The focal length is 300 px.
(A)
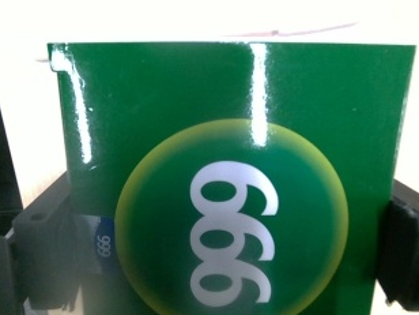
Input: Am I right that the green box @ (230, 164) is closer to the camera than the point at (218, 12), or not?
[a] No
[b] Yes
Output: [b]
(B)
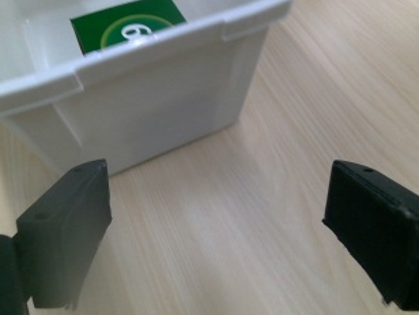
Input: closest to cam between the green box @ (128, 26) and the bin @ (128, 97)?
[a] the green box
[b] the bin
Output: [b]
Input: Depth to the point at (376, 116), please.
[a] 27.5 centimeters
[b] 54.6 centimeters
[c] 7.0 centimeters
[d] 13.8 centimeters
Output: [a]
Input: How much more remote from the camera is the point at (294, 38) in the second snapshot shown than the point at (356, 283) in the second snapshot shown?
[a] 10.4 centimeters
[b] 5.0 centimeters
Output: [a]
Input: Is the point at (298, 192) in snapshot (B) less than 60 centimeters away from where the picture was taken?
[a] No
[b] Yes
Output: [b]
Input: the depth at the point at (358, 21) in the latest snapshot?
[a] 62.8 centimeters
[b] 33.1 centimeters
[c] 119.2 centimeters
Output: [b]
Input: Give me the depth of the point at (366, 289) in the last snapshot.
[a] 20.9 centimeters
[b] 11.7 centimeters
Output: [a]
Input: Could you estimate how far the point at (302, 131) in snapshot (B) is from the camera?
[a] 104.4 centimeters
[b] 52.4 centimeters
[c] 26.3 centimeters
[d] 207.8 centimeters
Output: [c]
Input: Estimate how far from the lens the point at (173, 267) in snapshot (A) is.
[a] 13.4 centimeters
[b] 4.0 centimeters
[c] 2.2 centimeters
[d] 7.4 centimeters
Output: [d]
